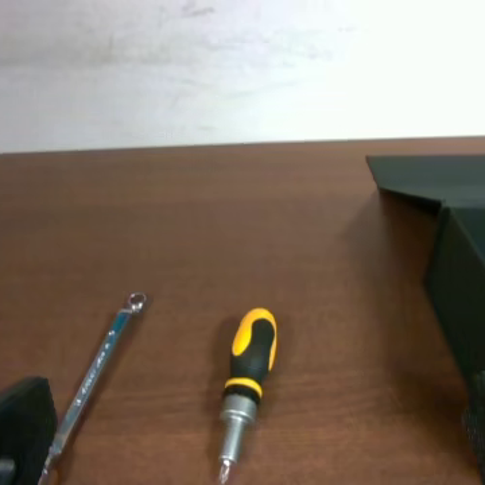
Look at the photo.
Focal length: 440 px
Where along the depth axis is the screwdriver at pixel (253, 345), counting from the camera? Use a full sentence.
The estimated depth of the screwdriver at pixel (253, 345) from the camera is 11.5 inches.
